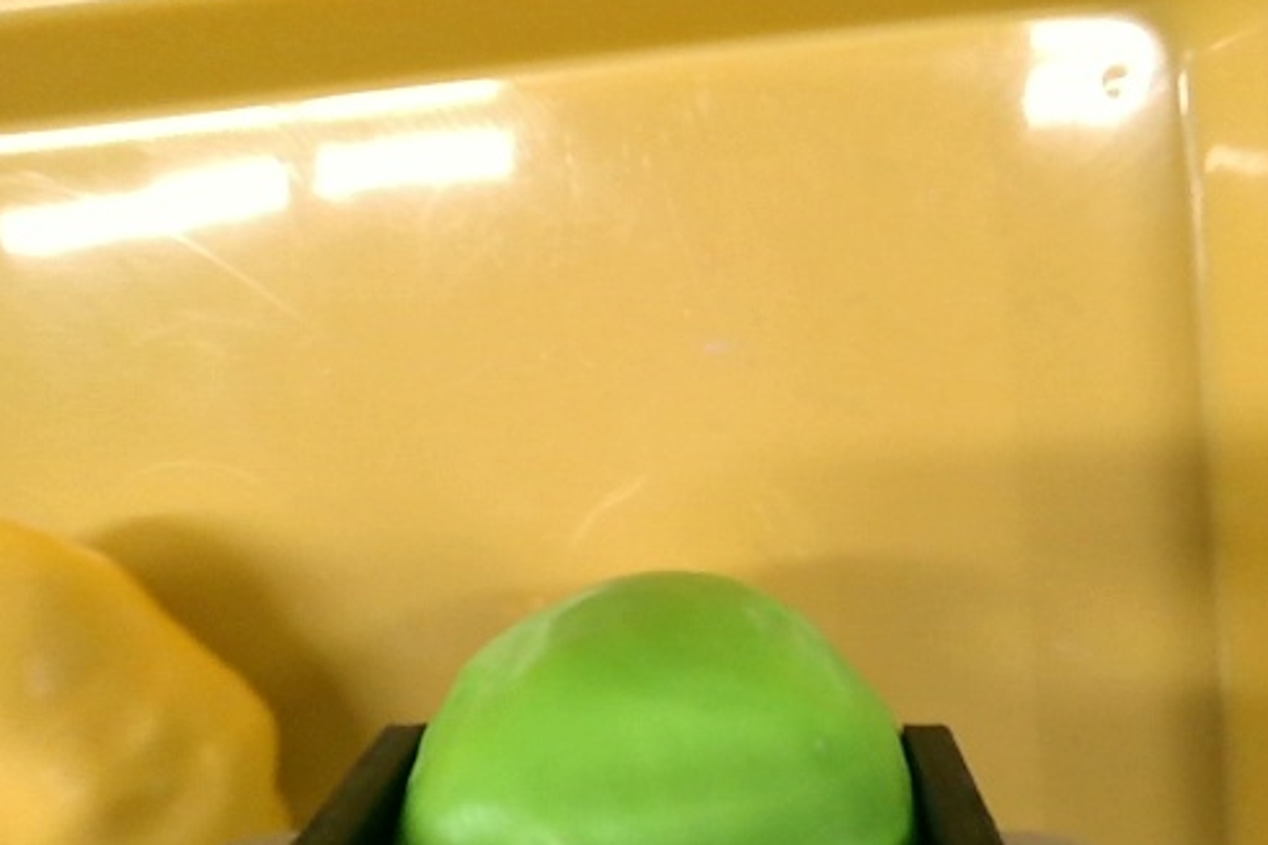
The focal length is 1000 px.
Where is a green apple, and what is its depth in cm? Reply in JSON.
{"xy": [654, 807], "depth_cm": 11.0}
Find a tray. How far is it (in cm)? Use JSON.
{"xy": [732, 319], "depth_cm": 20.6}
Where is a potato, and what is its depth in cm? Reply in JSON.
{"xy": [37, 709], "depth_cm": 15.9}
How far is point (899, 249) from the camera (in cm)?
20.5
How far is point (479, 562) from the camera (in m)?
0.211
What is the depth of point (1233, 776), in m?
0.210
